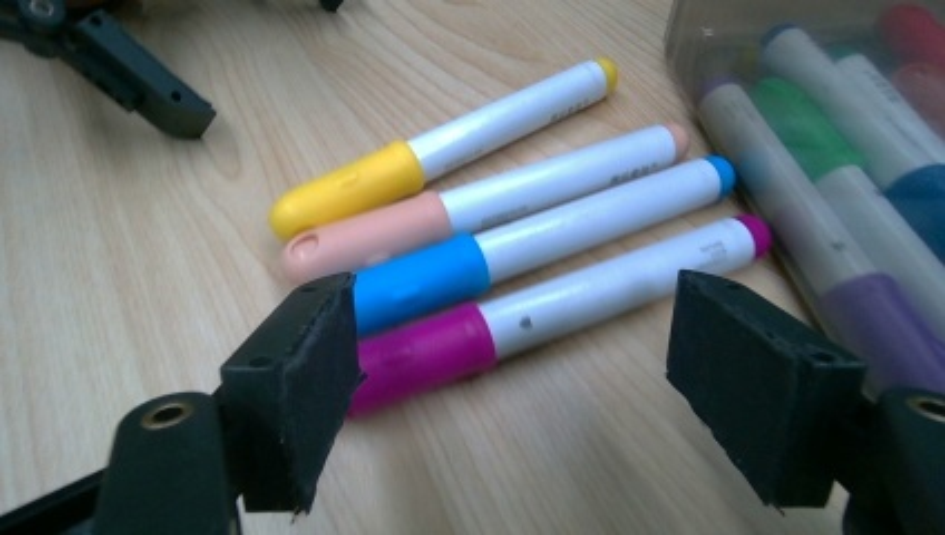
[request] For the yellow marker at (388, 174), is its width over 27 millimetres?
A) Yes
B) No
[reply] B) No
